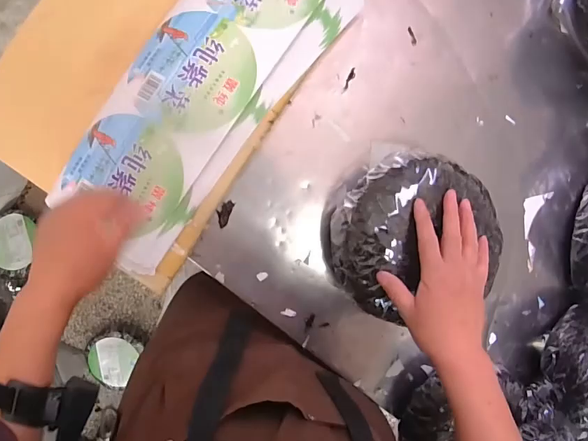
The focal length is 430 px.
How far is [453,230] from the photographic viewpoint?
41.1 centimetres

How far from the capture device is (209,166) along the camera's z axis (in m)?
0.457

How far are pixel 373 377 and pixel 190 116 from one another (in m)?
0.419

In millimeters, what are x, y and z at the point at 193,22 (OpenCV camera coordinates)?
(-99, -218, 426)

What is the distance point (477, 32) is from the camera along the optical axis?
518mm

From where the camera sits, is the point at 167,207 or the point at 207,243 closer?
the point at 167,207

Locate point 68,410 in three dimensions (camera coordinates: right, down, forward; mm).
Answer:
(-185, 161, 300)

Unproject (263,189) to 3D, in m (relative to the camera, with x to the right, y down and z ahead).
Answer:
(-0.036, -0.036, 0.513)

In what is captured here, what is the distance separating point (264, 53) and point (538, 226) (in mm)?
465

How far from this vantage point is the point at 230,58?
0.430 m

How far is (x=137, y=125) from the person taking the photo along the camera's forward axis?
1.400ft

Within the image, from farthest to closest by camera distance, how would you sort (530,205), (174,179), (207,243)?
1. (530,205)
2. (207,243)
3. (174,179)

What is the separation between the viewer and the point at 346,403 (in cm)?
41.5

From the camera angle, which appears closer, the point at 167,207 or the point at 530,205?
the point at 167,207

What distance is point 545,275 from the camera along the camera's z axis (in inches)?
23.43

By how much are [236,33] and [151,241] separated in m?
0.248

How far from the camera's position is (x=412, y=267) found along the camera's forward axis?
43.6 centimetres

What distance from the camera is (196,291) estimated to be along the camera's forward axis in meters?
0.646

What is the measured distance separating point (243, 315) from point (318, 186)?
0.647ft

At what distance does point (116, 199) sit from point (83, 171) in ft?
0.414

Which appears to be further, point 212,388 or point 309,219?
point 309,219

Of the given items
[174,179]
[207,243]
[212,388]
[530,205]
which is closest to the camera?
[212,388]

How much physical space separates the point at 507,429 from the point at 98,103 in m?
0.543
